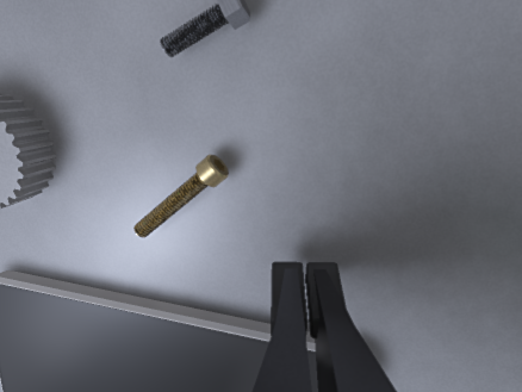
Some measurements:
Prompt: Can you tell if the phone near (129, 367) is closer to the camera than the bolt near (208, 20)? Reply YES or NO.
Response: NO

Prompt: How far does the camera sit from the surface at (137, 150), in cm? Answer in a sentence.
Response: The z-distance from the camera to the surface at (137, 150) is 11.7 centimetres.

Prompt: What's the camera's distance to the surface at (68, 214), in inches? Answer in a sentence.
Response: From where the picture was taken, the surface at (68, 214) is about 5.2 inches away.

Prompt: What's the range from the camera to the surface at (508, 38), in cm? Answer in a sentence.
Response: The distance from the camera to the surface at (508, 38) is 8.4 centimetres.

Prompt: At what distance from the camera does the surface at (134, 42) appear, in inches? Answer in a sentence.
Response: The camera sees the surface at (134, 42) at a depth of 4.2 inches.

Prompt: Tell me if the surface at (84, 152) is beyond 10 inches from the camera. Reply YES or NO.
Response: NO

